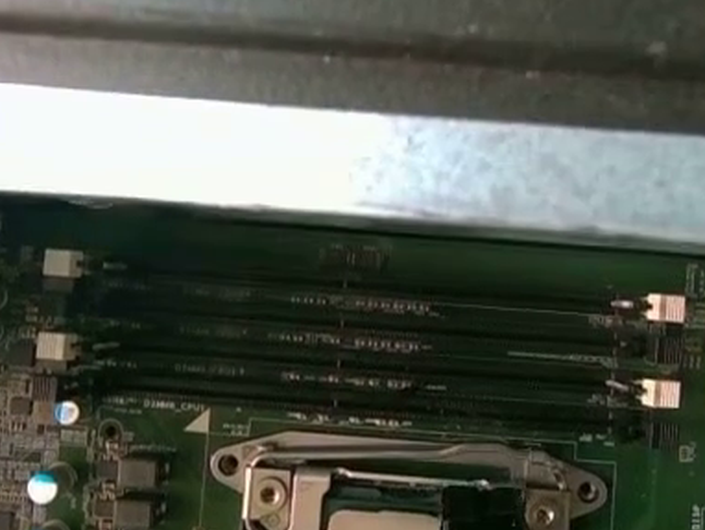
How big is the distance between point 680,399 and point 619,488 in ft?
0.092

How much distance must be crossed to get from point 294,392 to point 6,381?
0.076m

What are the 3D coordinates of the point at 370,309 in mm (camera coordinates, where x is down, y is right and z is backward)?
(11, 5, -193)

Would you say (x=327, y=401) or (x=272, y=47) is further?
(x=327, y=401)

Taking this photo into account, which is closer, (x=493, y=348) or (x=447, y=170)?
(x=447, y=170)

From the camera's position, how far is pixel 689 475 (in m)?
0.185

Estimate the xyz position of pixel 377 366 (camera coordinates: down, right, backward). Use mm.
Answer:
(26, 7, -192)

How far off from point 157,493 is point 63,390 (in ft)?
0.118

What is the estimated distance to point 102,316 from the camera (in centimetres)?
19.6

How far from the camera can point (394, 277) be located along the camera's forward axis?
19.3 cm

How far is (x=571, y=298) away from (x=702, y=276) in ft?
0.118

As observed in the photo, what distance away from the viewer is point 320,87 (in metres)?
0.046

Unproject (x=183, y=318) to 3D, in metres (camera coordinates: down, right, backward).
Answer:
(0.014, -0.044, -0.198)

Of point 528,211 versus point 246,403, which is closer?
point 528,211

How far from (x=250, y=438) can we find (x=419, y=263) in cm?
6.4

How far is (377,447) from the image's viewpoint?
191 millimetres

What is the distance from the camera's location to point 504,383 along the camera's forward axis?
188 mm

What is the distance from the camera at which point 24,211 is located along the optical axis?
20.5 centimetres

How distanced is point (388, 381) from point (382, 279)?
0.087 feet

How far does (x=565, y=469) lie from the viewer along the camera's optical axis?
18.6 cm

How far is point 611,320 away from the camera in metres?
0.184
